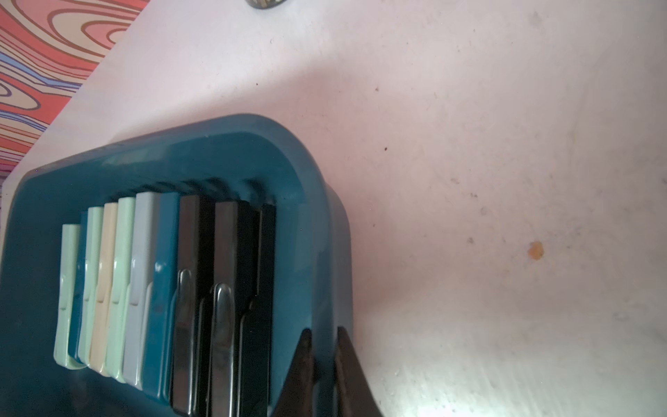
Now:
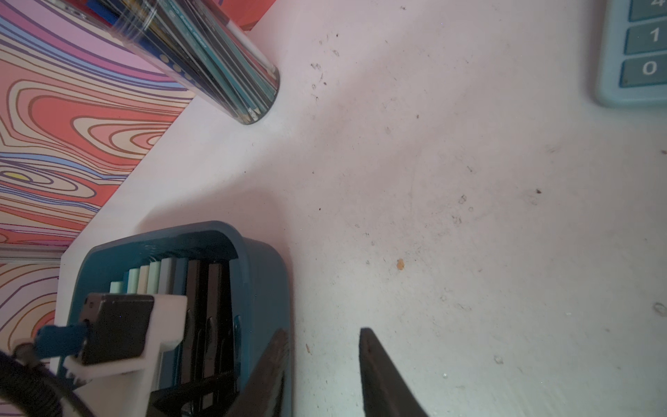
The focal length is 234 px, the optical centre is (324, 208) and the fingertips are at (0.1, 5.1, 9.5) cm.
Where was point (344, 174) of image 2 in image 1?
[437, 93]
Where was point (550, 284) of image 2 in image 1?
out of view
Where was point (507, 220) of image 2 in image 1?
out of view
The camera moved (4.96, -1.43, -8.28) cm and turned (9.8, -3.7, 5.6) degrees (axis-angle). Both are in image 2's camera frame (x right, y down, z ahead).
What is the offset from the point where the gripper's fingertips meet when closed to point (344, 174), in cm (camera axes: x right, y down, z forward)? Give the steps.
Same point in image 1: (437, 93)
Lens distortion: small
With the camera's turn undone = (437, 93) rotated by (-9.8, 3.7, -5.6) degrees = (438, 126)
Parallax in x = 438 - 344 = 94 px
Pixels from centre = 438 - 324 = 114 px
Depth = (focal length × move right - pixels from centre × move ahead) / parallax = (234 × 4.96 - 114 × (-8.28)) / 94 = (1160.64 - (-943.92)) / 94 = 2104.56 / 94 = 22.4 cm
Right of the camera ≈ 2.0 cm
Down from the camera ≈ -3.0 cm
Offset = (right, down, depth) - fingertips = (2.0, -3.0, 22.4) - (0.1, 5.1, 9.5) = (1.9, -8.1, 12.9) cm
Would the fingertips close on that exact spot? no
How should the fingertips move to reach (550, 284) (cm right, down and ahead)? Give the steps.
Same point in image 1: out of view, so can't triangulate
Depth ≈ 13.8 cm
Right of the camera ≈ 13.4 cm
Down from the camera ≈ 4.2 cm
Offset = (right, down, depth) - fingertips = (13.4, 4.2, 13.8) - (0.1, 5.1, 9.5) = (13.3, -0.9, 4.3) cm
Would the fingertips close on that exact spot? no
